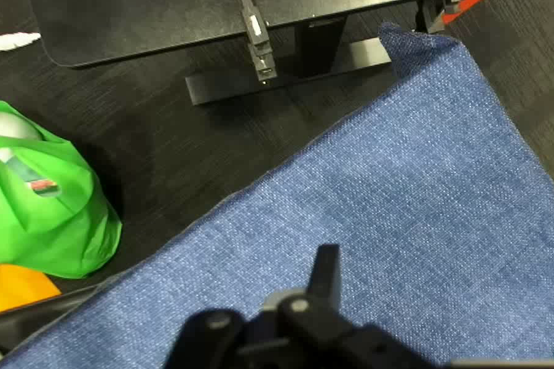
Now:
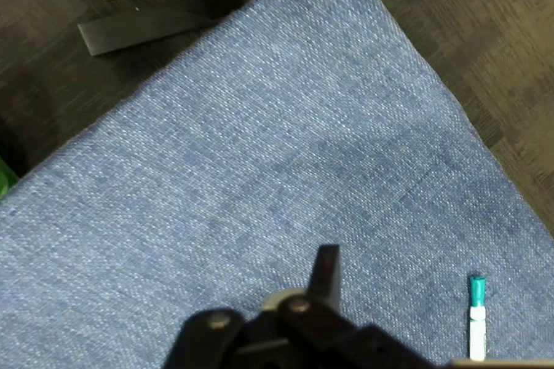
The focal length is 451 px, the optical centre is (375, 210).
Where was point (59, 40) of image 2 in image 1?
[164, 88]
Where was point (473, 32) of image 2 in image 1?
[535, 101]
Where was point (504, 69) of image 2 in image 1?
out of view
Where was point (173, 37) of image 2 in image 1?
[263, 92]
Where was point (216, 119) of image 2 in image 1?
[349, 190]
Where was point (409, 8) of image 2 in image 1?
hidden
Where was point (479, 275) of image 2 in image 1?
out of view
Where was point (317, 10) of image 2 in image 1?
[442, 103]
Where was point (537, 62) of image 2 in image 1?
out of view
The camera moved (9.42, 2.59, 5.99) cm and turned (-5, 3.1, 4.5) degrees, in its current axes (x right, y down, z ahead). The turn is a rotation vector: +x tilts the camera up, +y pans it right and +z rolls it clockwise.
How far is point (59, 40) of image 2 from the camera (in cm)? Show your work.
Same point in image 1: (164, 88)
Lens distortion: small
Corrected for the turn = (164, 88) rotated by (5, -3.1, -4.5) degrees = (116, 60)
Parallax in x = 116 − 59 = 57 px
Pixels from centre = 116 − 375 = -259 px
Depth = (focal length × move right − pixels from centre × move ahead) ÷ parallax = (451 × 9.42 − (-259) × 5.99) ÷ 57 = (4248.42 − (-1551.41)) ÷ 57 = 5799.83 ÷ 57 = 101.8 cm
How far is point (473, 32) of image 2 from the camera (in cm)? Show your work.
Same point in image 1: (535, 101)
Lens distortion: small
Corrected for the turn = (535, 101) rotated by (5, -3.1, -4.5) degrees = (501, 49)
Parallax in x = 501 − 473 = 28 px
Pixels from centre = 501 − 375 = 126 px
Depth = (focal length × move right − pixels from centre × move ahead) ÷ parallax = (451 × 9.42 − 126 × 5.99) ÷ 28 = (4248.42 − 754.74) ÷ 28 = 3493.68 ÷ 28 = 124.8 cm
